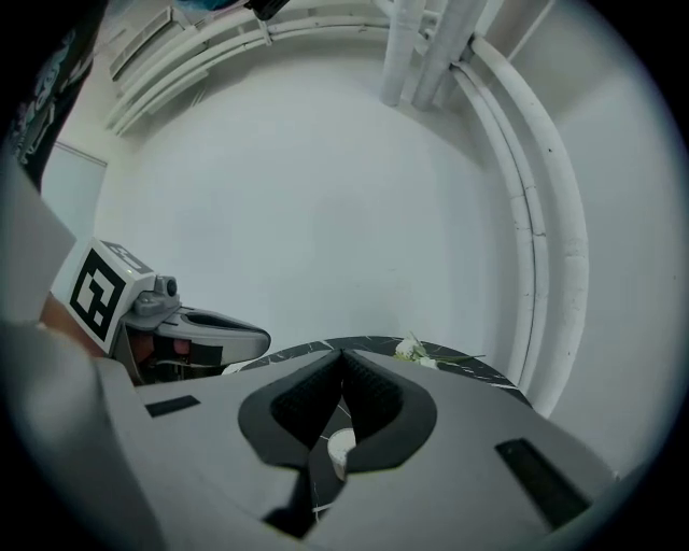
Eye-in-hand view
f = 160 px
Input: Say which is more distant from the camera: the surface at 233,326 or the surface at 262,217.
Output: surface at 262,217
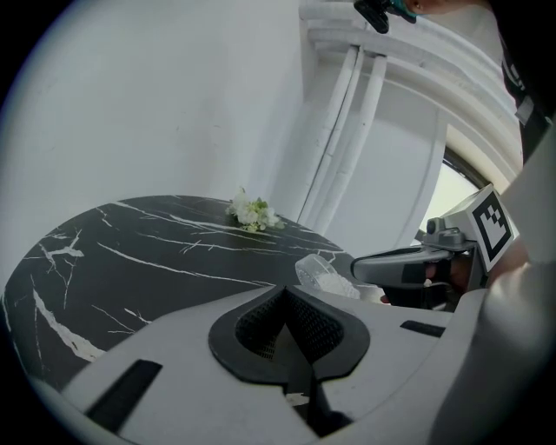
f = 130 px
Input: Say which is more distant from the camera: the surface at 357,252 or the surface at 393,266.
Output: surface at 357,252
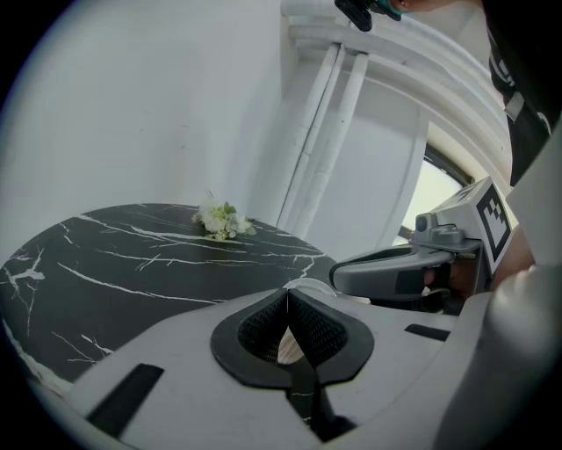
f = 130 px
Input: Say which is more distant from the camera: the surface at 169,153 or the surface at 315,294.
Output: surface at 169,153
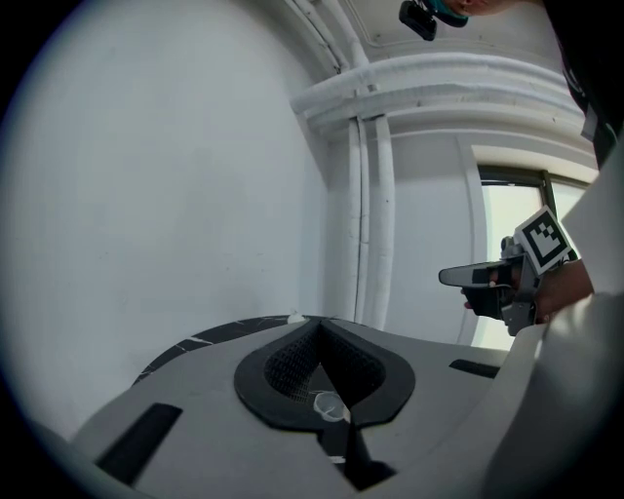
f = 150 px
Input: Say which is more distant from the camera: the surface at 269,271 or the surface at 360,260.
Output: surface at 360,260
